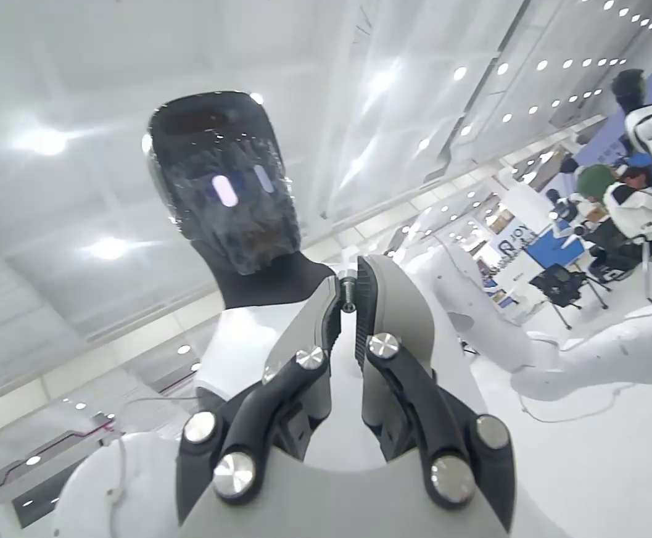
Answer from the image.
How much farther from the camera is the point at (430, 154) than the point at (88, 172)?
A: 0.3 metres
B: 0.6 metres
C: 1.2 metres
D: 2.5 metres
D
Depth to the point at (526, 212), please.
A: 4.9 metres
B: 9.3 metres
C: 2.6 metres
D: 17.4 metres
A
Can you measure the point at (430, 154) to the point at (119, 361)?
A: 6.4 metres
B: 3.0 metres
A
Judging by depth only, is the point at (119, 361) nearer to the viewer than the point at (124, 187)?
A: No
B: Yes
A
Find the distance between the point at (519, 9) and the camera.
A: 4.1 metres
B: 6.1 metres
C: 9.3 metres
A
